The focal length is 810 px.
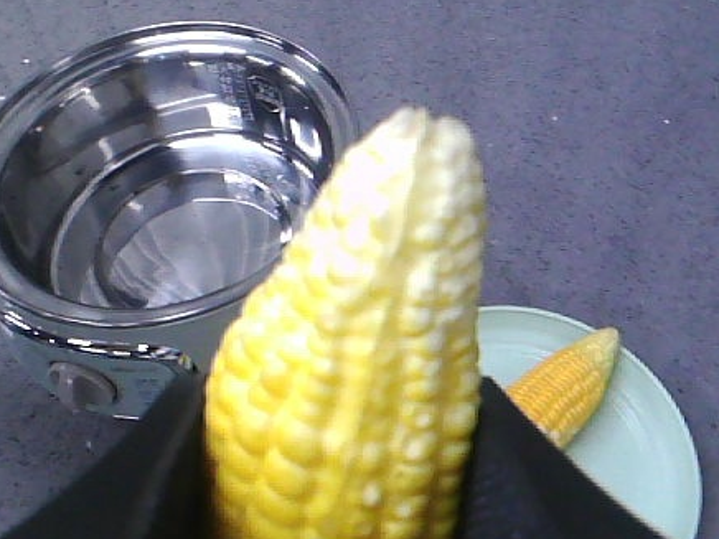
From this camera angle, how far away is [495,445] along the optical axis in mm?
98

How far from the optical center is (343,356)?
0.096 metres

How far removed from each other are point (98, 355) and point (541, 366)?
254 millimetres

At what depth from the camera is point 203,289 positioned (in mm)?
540

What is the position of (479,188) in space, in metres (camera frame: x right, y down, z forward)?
(0.015, -0.010, 0.105)

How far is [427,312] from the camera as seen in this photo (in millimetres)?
97

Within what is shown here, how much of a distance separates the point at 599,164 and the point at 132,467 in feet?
1.901

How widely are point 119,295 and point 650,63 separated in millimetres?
464

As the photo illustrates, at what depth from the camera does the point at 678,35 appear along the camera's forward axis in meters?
0.701

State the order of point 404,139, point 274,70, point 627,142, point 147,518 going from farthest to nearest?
1. point 627,142
2. point 274,70
3. point 404,139
4. point 147,518

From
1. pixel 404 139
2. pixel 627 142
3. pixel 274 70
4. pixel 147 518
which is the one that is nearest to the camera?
pixel 147 518

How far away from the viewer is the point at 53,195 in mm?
516

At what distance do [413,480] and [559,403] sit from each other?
1.301 feet

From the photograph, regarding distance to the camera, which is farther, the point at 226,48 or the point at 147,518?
the point at 226,48

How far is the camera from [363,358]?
9.6cm

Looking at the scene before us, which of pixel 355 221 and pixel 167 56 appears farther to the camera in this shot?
pixel 167 56

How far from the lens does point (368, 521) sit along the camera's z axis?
0.098 metres

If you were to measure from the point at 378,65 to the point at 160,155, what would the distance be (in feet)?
0.745

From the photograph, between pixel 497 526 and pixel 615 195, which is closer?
pixel 497 526

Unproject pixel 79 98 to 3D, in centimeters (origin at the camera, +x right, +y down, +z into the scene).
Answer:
(-17.9, -11.0, 52.0)

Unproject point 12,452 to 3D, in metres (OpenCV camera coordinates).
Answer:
(-0.222, 0.117, 0.530)

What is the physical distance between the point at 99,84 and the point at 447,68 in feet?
0.977

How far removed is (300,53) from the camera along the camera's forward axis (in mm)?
514
